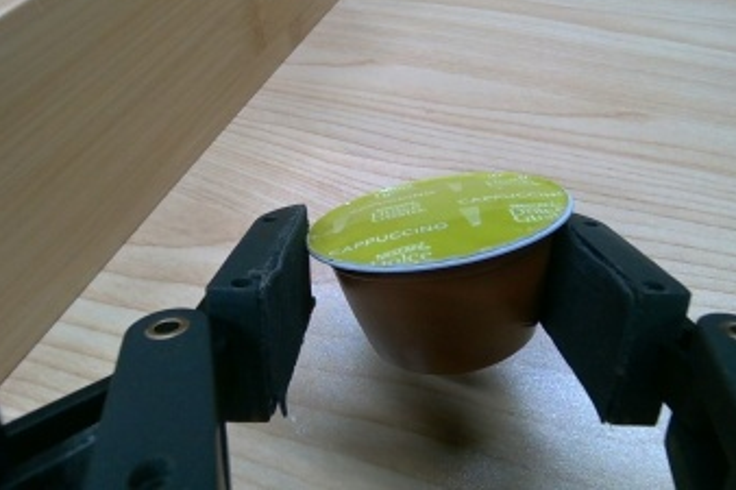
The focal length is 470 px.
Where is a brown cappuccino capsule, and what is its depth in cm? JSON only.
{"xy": [434, 245], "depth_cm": 7.8}
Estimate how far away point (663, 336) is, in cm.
7.1
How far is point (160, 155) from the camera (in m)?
0.16
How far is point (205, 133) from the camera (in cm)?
18.1
